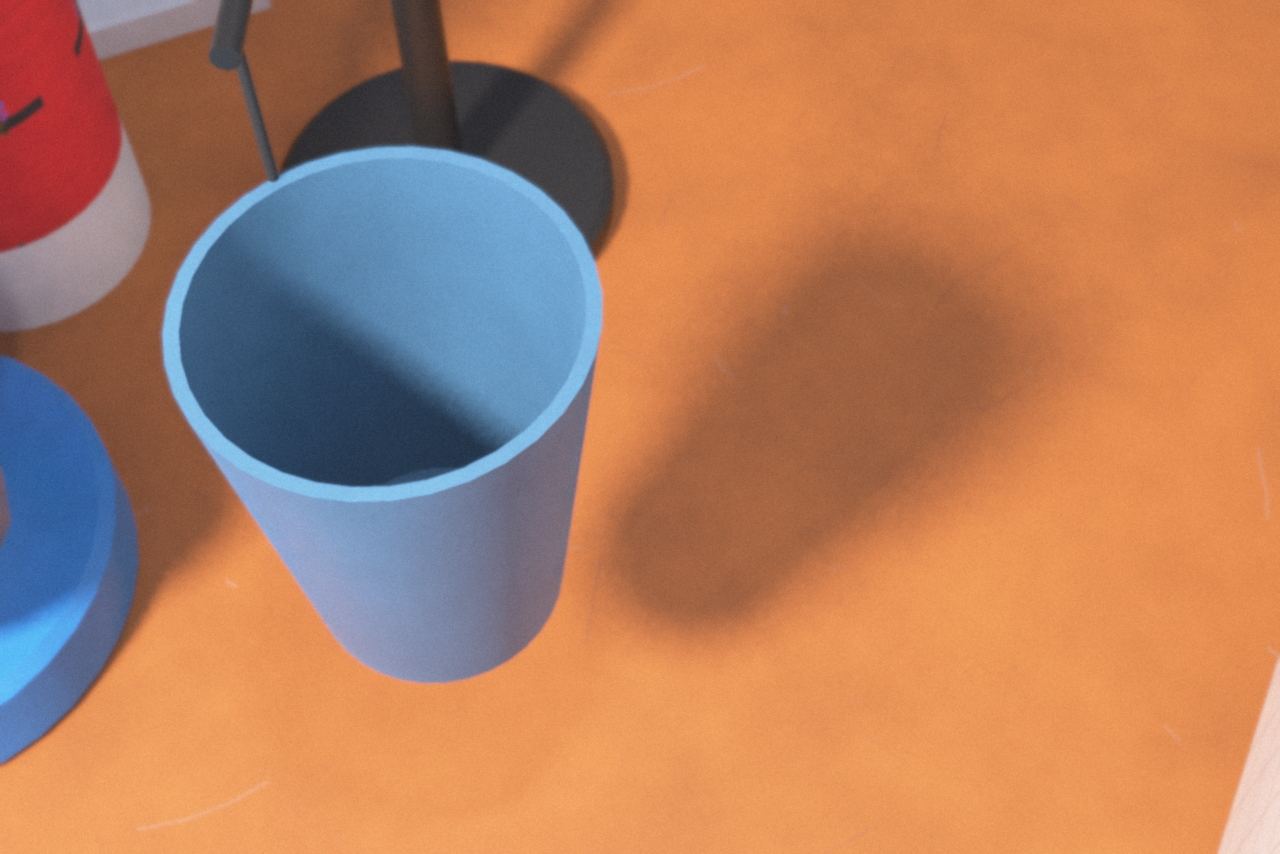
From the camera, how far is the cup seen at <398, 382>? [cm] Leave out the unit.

41.4

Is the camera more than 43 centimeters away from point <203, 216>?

Yes

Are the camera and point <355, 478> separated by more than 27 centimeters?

Yes

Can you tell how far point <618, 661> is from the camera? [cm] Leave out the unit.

55.0

